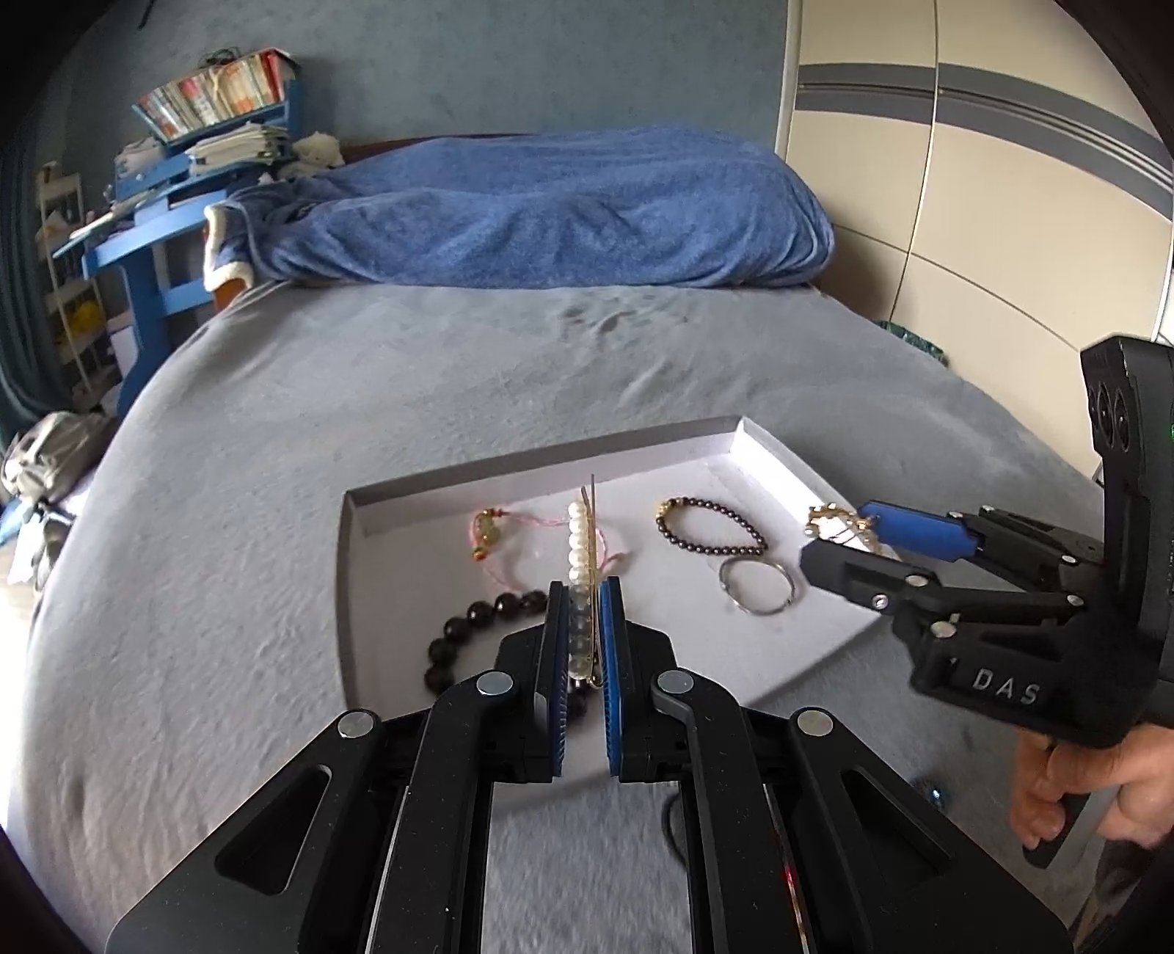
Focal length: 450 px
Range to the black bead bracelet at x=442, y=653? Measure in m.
~0.193 m.
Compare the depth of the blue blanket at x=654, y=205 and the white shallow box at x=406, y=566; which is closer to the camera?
The white shallow box.
